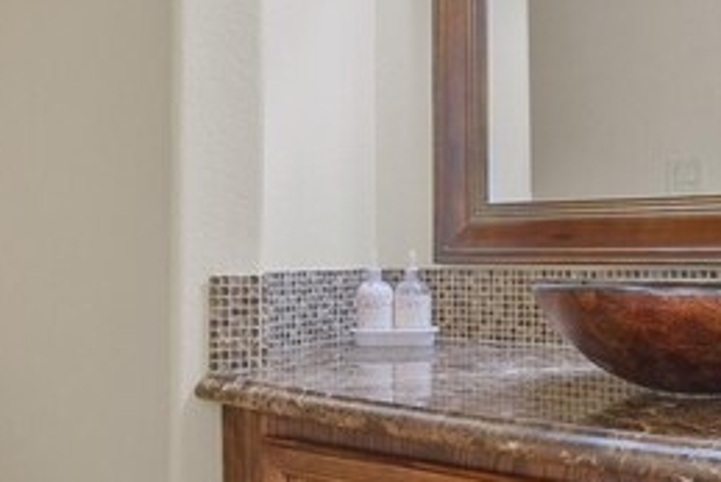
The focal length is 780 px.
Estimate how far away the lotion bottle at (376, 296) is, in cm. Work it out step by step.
Endpoints: (373, 268), (373, 331)
True span ≈ 12.1 cm
Span in the image = 331 - 268 = 63 px
Depth = focal length × true span / span in the image = 780 × 12.1 / 63 = 149.8 cm
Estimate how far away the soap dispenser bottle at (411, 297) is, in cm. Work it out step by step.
Endpoints: (413, 252), (412, 331)
True span ≈ 15.2 cm
Span in the image = √((413 - 412)² + (331 - 252)²) = 79 px
Depth = focal length × true span / span in the image = 780 × 15.2 / 79 = 150.1 cm
